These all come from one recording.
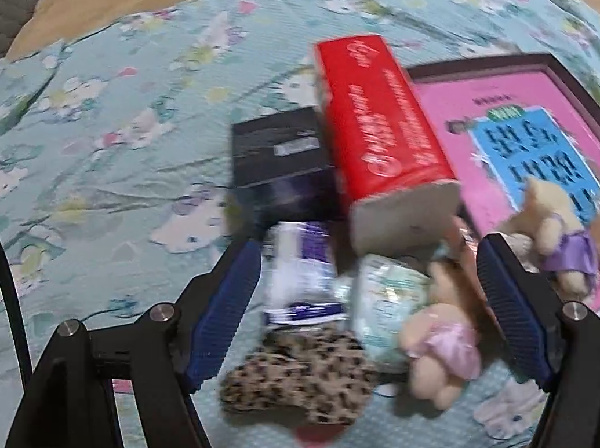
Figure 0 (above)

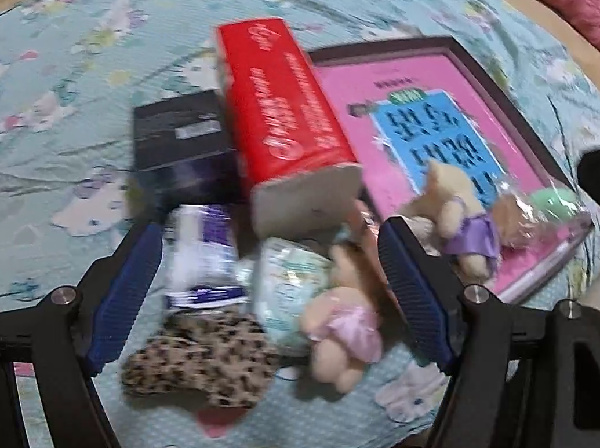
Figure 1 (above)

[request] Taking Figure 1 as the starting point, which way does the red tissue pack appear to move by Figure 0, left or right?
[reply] right
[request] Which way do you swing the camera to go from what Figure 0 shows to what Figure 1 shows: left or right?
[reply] right
